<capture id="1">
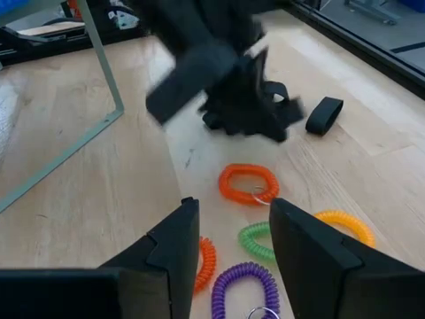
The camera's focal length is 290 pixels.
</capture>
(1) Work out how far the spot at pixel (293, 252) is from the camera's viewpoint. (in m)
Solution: 0.083 m
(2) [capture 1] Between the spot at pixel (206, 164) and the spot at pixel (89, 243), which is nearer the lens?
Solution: The spot at pixel (89, 243)
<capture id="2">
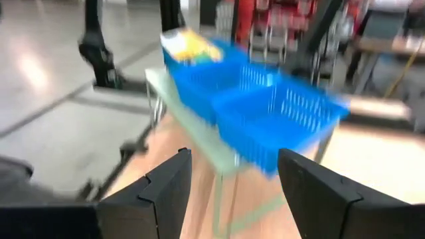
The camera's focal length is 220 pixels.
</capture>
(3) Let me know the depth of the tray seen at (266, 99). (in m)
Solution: 0.338 m
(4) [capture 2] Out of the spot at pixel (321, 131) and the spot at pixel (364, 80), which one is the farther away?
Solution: The spot at pixel (364, 80)
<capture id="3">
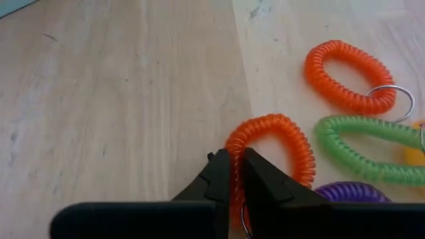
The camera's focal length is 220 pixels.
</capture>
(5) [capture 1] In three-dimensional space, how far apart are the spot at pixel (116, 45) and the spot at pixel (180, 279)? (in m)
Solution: 0.548 m
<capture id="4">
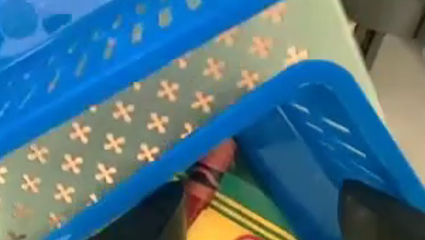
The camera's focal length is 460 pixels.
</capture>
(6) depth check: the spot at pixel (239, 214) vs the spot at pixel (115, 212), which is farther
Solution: The spot at pixel (239, 214)
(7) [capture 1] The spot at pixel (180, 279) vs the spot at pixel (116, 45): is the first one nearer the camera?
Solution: Yes
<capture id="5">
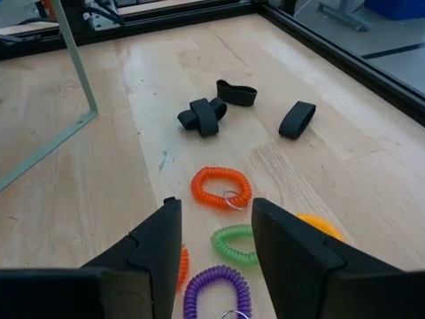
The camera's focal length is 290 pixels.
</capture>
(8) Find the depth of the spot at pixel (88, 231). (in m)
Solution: 0.236 m
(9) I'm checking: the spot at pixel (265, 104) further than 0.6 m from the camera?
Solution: No
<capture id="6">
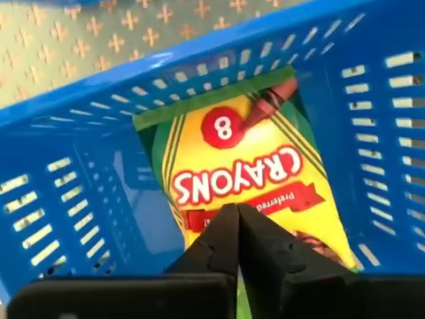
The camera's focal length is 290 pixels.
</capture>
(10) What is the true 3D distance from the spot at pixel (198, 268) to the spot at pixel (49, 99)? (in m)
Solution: 0.096 m
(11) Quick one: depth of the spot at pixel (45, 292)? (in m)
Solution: 0.035 m
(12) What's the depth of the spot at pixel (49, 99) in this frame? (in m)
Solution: 0.115 m
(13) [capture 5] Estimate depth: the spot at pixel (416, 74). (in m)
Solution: 2.069 m
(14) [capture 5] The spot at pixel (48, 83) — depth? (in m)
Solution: 0.421 m
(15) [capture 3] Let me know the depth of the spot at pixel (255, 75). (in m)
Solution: 0.117 m
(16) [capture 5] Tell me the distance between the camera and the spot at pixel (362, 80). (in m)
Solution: 0.392 m
